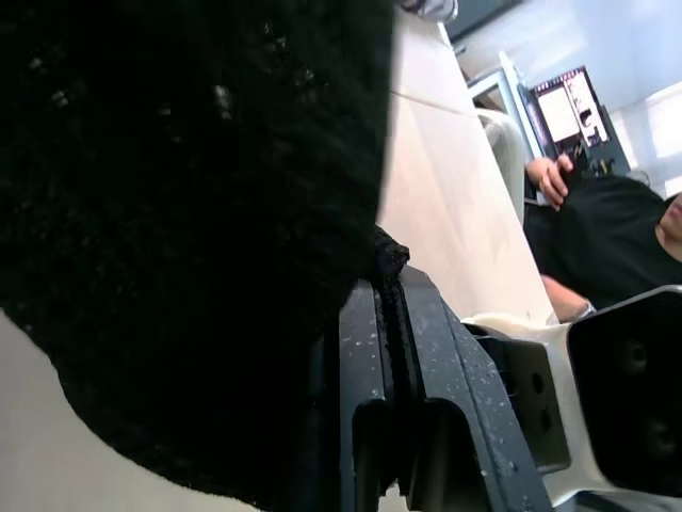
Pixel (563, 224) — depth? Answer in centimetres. 94
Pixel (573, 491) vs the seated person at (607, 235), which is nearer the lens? pixel (573, 491)
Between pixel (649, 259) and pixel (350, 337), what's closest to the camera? pixel (350, 337)
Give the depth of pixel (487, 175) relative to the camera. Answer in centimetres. 54
